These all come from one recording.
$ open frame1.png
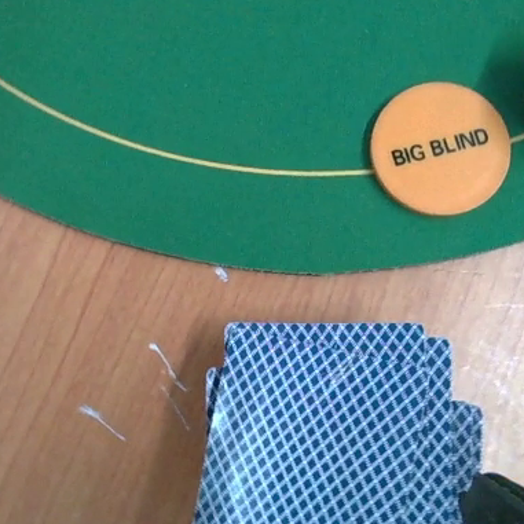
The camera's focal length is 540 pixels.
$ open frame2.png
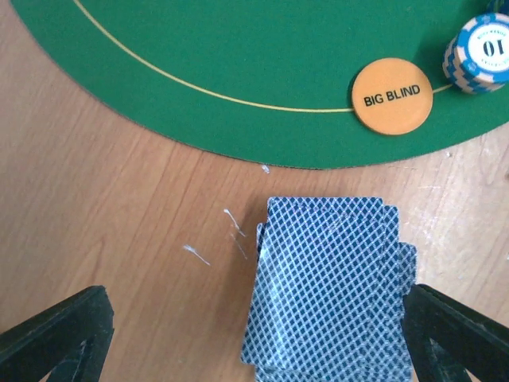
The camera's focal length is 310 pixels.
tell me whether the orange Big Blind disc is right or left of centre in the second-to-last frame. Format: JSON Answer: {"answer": "right"}
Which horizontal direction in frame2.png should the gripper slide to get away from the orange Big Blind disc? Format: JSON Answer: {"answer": "left"}
